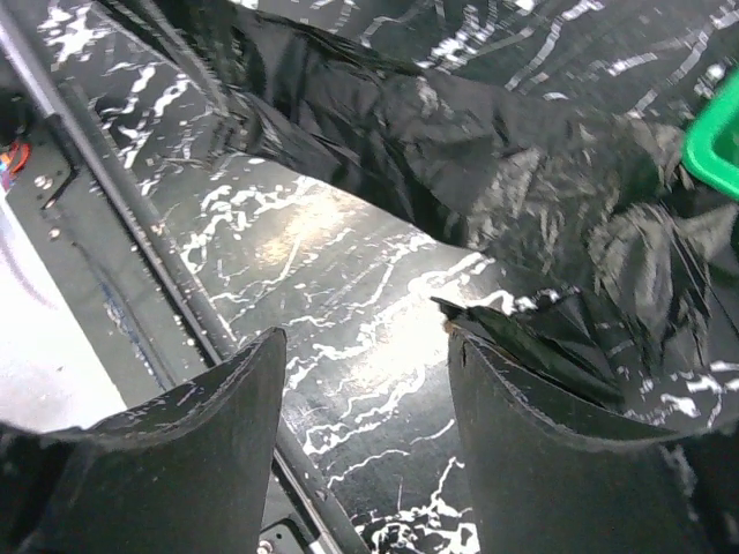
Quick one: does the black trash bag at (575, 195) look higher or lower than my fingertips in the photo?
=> The black trash bag at (575, 195) is higher in the photo.
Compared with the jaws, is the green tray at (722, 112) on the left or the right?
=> My answer: right.
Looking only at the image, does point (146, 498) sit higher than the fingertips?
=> No.
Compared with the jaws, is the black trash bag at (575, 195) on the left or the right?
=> My answer: right.
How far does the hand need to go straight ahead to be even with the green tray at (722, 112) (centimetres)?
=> Still 13.8 centimetres.
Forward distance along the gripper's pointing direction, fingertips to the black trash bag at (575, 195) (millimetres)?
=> 168 millimetres or so.
